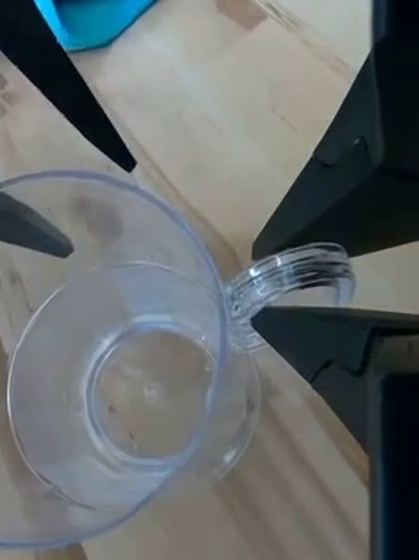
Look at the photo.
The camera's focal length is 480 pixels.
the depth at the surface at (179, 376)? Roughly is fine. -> 0.17 metres
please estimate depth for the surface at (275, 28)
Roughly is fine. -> 0.23 metres
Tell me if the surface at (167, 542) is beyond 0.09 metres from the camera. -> yes
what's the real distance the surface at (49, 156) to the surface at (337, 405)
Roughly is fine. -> 0.22 metres
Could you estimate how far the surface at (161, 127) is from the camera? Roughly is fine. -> 0.23 metres
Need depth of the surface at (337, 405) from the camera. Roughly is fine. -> 0.07 metres
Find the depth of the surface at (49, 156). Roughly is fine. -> 0.24 metres
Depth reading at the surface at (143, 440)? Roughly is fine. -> 0.16 metres
